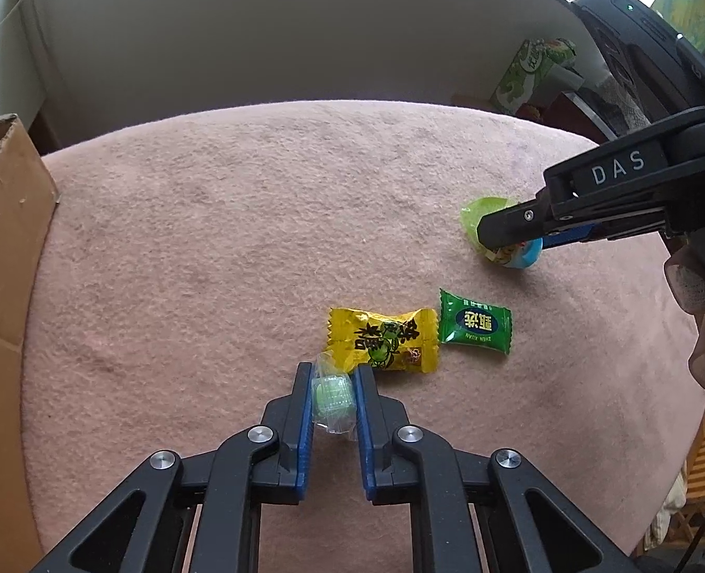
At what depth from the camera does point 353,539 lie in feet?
0.321

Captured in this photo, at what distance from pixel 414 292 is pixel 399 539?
113 millimetres

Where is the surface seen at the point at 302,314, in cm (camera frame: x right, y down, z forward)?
(-2.1, 1.2, 13.4)

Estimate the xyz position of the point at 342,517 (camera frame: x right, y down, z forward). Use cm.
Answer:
(-0.3, 9.0, 10.2)

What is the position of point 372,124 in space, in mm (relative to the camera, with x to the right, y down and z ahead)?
(15, -109, 197)

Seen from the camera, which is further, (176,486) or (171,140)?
(171,140)

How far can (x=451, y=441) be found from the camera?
125 mm

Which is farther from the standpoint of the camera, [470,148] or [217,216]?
[470,148]

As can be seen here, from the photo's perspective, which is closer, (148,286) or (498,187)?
(148,286)

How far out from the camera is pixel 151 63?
0.391m

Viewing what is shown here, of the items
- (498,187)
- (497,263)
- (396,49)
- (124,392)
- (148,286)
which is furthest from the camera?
(396,49)

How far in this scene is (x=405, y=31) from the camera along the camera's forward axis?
51.2 cm

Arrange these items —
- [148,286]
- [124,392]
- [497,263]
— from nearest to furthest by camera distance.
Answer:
1. [124,392]
2. [148,286]
3. [497,263]

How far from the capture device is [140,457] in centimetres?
9.2

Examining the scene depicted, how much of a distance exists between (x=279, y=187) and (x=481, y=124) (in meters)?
0.192

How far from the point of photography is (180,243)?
132 mm

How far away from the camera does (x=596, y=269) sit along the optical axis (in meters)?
0.201

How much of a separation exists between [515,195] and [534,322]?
0.317 ft

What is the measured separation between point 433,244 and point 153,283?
139 millimetres

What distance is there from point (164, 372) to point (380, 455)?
91mm

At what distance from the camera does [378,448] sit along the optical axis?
7.2cm

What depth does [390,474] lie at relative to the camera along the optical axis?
67mm

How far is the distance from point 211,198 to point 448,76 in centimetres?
77.8
